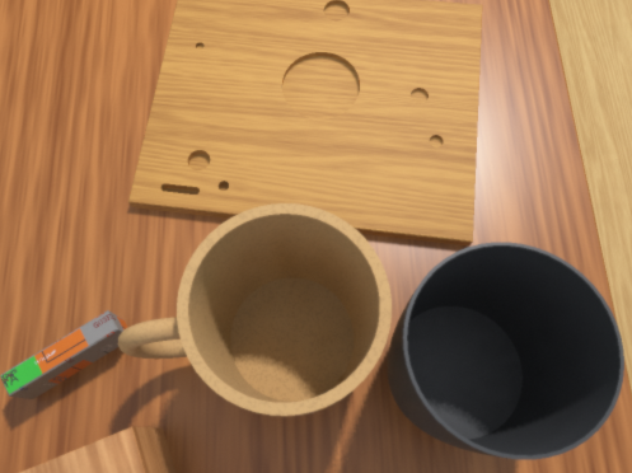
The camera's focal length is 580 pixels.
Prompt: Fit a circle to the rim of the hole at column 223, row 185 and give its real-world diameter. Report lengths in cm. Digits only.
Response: 0.7

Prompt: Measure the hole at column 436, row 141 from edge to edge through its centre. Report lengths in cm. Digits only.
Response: 0.9

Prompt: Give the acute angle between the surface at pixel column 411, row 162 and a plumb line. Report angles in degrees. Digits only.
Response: 90

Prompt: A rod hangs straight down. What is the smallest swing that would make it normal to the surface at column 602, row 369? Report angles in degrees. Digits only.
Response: 89

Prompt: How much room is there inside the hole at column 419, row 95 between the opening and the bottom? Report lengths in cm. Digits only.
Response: 0.3

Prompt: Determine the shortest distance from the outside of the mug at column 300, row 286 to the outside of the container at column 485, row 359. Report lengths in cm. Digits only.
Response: 0.5

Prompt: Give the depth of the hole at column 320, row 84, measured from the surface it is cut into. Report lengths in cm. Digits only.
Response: 0.4

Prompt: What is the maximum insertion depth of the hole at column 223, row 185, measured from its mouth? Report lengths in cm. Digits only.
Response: 0.6

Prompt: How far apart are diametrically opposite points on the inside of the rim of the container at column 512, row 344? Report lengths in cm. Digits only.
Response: 8.2

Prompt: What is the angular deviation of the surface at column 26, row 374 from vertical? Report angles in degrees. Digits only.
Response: 89

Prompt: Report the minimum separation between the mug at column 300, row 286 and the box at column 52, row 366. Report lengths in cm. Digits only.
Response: 1.9

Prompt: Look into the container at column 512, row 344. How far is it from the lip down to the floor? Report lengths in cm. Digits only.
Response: 9.8

